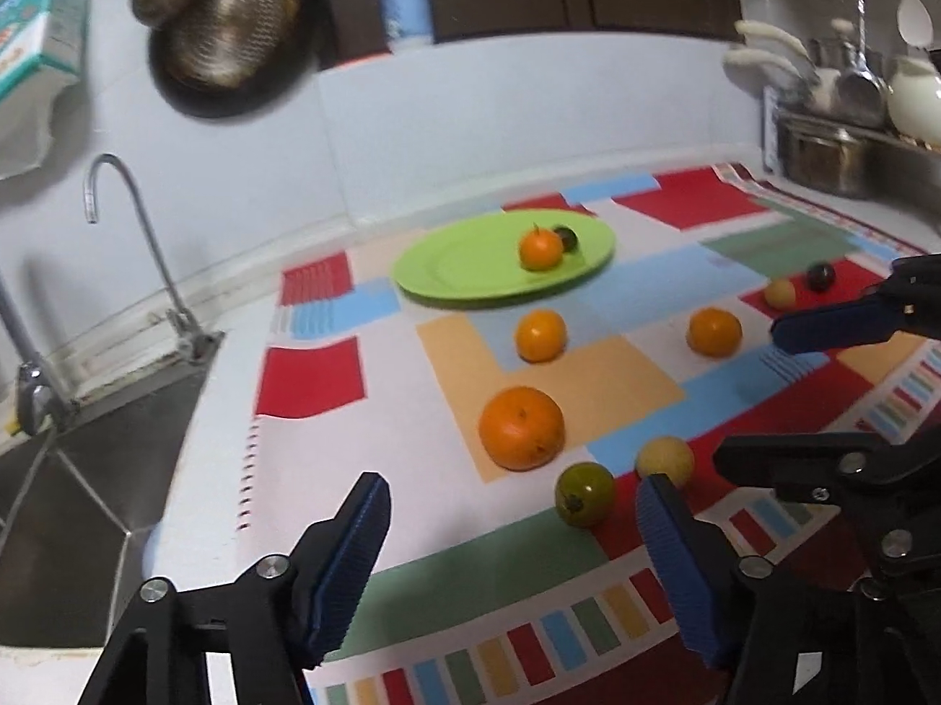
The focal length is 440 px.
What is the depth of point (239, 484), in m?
0.216
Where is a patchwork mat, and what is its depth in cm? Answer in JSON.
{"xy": [402, 567], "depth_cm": 17.8}
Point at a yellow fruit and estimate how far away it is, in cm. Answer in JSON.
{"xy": [665, 458], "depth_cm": 18.2}
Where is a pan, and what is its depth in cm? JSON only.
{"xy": [230, 34], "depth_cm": 29.7}
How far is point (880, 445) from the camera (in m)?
0.076
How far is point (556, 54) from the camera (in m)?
0.478
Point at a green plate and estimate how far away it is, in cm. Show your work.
Location: (475, 264)
Endpoints: (391, 274), (617, 240)
Apparent size = √((617 − 391)² + (274 − 240)²) = 229 px
Physical size ≈ 21.6 cm
Distance = focal length × physical size / apparent size = 440 × 21.6 / 229 = 41.5 cm
